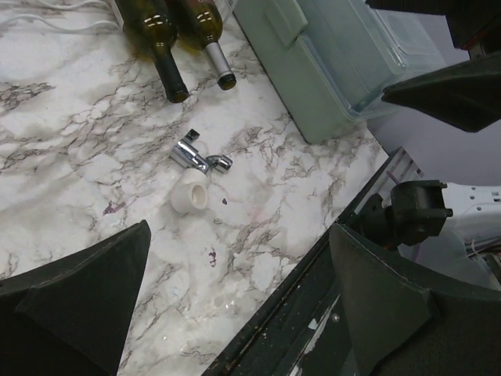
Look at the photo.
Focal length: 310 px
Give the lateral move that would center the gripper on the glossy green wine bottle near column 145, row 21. Measured left/right from the fingertips, the glossy green wine bottle near column 145, row 21 sits 14 cm to the left.
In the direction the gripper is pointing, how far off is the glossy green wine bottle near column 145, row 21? Along the gripper's pointing direction, the glossy green wine bottle near column 145, row 21 lies ahead of the fingertips by 36 cm.
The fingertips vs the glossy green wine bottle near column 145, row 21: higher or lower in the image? The fingertips are lower in the image.
